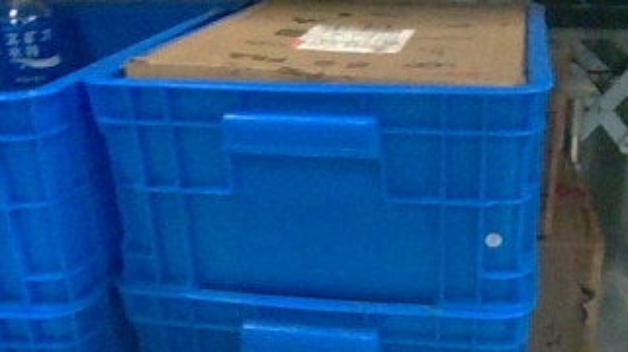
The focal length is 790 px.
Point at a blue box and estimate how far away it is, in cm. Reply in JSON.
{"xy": [259, 188], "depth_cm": 54.8}
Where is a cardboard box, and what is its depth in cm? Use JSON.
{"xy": [294, 38], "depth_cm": 69.5}
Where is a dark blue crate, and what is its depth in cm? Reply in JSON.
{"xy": [216, 331], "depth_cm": 59.6}
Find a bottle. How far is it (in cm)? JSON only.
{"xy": [38, 47], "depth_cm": 82.0}
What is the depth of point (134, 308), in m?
0.60
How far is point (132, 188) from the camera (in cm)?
56.3
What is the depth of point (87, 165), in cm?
56.5
